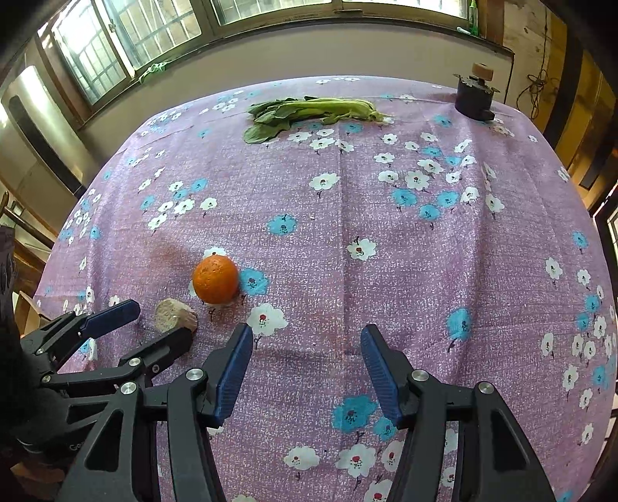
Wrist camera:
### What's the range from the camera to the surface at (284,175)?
0.220 meters

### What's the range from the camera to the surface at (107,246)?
0.230 meters

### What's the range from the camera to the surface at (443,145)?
0.211 meters

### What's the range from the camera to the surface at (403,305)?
0.144 meters

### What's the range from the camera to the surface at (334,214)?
0.185 meters

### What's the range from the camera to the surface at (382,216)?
0.178 meters

